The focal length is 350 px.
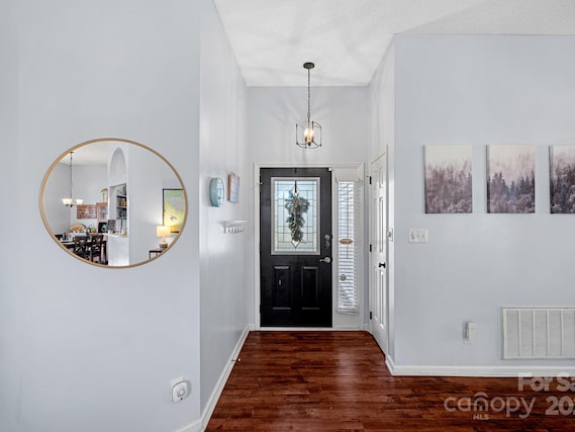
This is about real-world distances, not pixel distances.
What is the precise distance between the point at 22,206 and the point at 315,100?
3.06 m

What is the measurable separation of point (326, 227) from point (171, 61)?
2555 mm

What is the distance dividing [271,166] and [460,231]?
2159 millimetres

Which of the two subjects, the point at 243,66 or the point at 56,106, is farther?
the point at 243,66

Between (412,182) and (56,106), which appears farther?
(412,182)

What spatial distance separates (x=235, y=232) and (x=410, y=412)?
6.33 feet

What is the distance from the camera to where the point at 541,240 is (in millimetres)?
2824

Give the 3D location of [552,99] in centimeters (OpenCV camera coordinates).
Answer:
(221, -97, 283)

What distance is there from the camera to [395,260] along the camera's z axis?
2.90 m

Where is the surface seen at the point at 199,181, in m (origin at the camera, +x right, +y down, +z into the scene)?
(-0.52, -0.21, 2.10)

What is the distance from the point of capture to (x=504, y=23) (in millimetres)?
2691

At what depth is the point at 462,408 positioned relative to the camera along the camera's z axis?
2.37 metres

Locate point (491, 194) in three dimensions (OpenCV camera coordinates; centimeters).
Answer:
(168, -17, 281)

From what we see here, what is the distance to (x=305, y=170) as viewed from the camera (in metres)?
4.09

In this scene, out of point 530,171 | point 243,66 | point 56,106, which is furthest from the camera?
point 243,66

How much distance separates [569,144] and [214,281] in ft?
10.1

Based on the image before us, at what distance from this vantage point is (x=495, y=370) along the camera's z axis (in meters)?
2.81

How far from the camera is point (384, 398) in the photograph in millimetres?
2524

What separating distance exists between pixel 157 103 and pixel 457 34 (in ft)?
8.13

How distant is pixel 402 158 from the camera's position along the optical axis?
113 inches

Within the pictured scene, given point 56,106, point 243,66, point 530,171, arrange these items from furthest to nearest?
point 243,66
point 530,171
point 56,106

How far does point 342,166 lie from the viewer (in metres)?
4.06

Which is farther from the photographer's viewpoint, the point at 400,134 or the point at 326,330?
the point at 326,330
